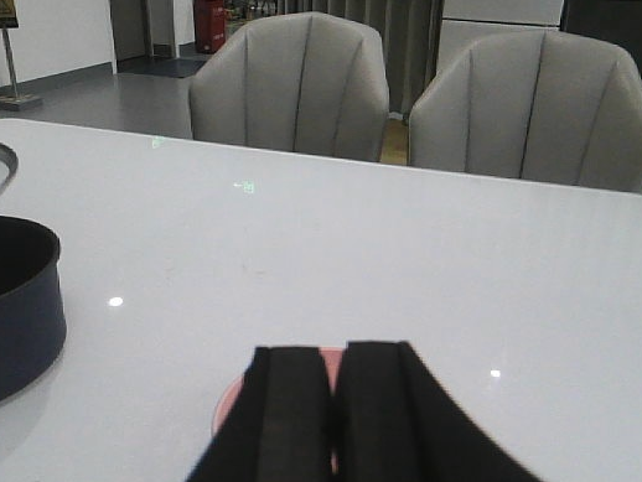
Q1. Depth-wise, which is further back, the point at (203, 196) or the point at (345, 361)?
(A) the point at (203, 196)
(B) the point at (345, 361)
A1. (A) the point at (203, 196)

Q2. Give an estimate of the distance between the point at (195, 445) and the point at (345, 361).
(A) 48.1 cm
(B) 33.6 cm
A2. (B) 33.6 cm

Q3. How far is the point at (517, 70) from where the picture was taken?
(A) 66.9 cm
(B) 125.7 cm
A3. (B) 125.7 cm

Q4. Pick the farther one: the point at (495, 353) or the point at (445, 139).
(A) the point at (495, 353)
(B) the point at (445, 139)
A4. (B) the point at (445, 139)

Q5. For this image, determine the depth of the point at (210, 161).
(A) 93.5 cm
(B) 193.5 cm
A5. (A) 93.5 cm

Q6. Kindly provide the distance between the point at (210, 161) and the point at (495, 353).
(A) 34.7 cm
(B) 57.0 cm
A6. (B) 57.0 cm

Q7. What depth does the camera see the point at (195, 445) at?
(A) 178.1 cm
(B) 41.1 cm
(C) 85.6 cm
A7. (B) 41.1 cm

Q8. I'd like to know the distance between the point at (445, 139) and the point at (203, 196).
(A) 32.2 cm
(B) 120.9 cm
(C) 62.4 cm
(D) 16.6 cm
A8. (C) 62.4 cm

